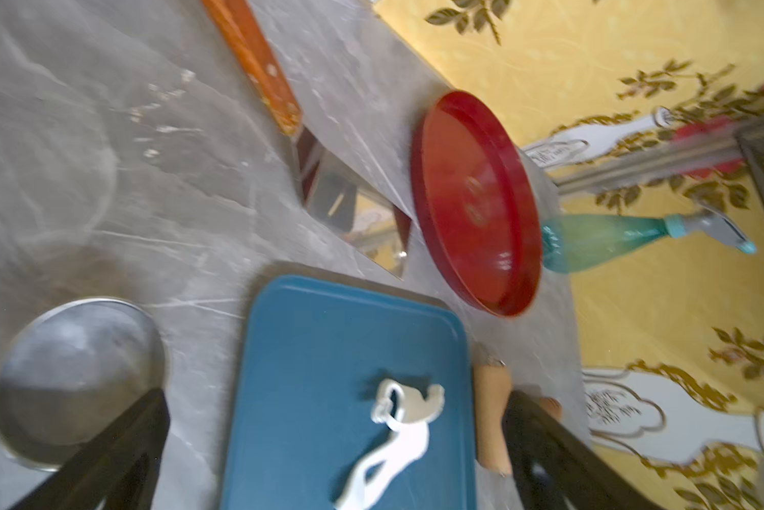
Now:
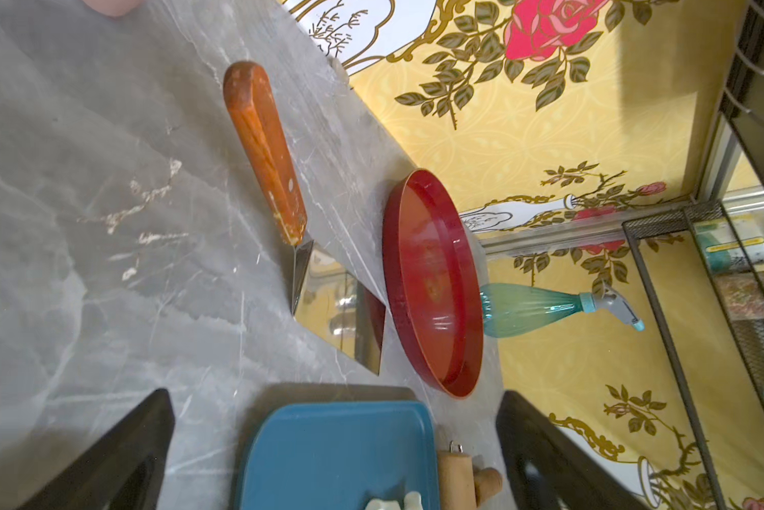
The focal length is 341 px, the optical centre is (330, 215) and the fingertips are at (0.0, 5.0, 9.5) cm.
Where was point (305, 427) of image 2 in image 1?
[314, 301]
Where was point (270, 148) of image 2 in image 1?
[239, 26]
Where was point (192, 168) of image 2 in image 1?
[203, 78]
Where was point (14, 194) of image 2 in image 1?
[62, 86]
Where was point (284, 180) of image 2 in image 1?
[262, 63]
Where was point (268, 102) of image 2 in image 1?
out of view
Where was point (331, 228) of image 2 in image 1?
[347, 141]
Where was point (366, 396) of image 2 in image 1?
[383, 290]
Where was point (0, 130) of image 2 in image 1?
[50, 41]
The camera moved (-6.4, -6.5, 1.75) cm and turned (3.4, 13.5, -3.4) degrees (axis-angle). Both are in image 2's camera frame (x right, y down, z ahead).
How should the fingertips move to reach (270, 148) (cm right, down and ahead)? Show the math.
In image 1: (239, 26)
Lens distortion: small, but non-square pixels can throw off triangulation
Depth by eye ≈ 17.0 cm
Right of the camera ≈ -3.0 cm
Down from the camera ≈ -3.1 cm
From the fingertips = (right, down, depth) − fingertips = (-3.0, -3.1, 17.0) − (0.0, 5.0, 9.5) = (-3.0, -8.1, 7.5) cm
Is that point where the fingertips would close? no
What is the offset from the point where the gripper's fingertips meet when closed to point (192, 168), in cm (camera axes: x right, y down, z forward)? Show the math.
In image 1: (203, 78)
Lens distortion: small, but non-square pixels can throw off triangulation
Depth by eye ≈ 22.8 cm
Right of the camera ≈ -9.2 cm
Down from the camera ≈ -2.9 cm
From the fingertips = (right, down, depth) − fingertips = (-9.2, -2.9, 22.8) − (0.0, 5.0, 9.5) = (-9.2, -7.9, 13.3) cm
Is that point where the fingertips would close? no
